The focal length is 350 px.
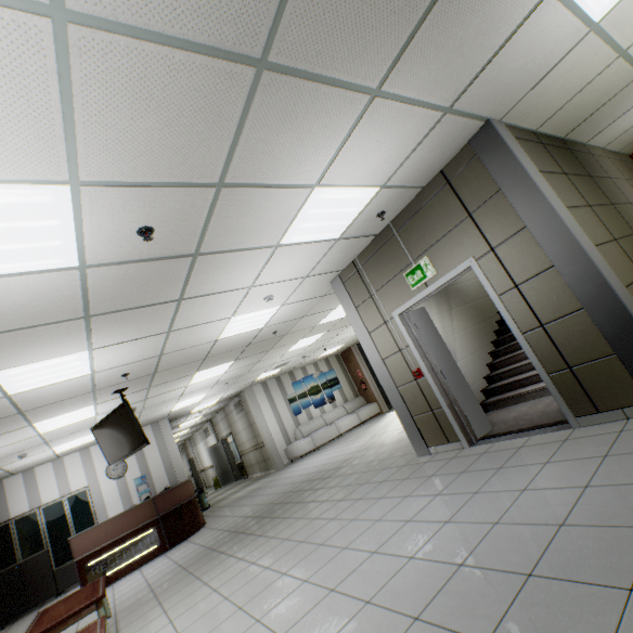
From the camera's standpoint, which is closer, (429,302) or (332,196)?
(332,196)

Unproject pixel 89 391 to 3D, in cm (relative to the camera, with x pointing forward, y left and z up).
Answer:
(605, 393, -131)

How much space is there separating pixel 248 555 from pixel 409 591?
318 cm

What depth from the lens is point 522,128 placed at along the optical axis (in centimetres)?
425

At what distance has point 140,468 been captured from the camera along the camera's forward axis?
36.0 ft

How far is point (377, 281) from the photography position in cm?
547

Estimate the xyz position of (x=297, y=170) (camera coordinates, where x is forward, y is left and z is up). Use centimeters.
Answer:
(311, 17, 131)

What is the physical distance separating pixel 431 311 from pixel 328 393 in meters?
9.20

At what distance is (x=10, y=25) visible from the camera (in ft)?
4.79

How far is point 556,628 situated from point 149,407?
30.9 feet

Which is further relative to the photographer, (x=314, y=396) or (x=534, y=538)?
(x=314, y=396)

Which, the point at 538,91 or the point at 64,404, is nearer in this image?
the point at 538,91

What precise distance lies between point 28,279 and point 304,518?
15.2 ft

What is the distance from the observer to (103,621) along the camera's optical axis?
2962mm

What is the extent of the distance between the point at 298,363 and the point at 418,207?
32.9 feet

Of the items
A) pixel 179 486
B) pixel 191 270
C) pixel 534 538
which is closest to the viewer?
pixel 534 538

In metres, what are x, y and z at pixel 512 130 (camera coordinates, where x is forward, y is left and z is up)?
(4.01, -2.27, 2.16)

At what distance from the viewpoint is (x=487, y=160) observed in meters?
3.80

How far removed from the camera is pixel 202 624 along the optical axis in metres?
3.35

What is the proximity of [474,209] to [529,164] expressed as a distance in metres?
0.67

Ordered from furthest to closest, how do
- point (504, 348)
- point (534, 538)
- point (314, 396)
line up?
point (314, 396) → point (504, 348) → point (534, 538)

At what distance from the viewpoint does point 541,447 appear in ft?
12.0

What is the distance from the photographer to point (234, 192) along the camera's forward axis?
9.87ft
